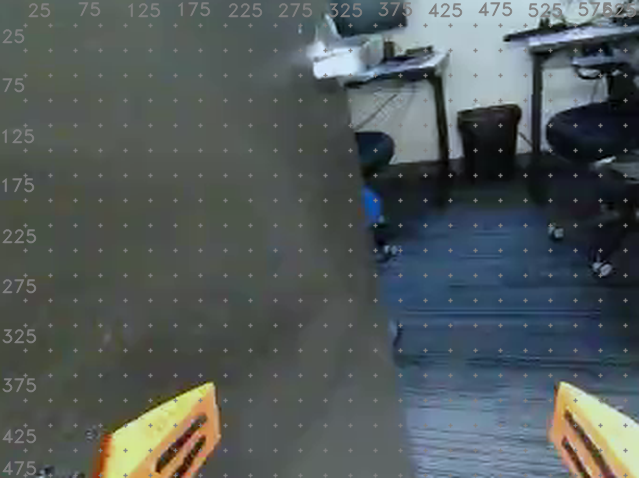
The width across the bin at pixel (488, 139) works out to 0.31 metres.
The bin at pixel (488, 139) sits 2.66 metres from the camera.
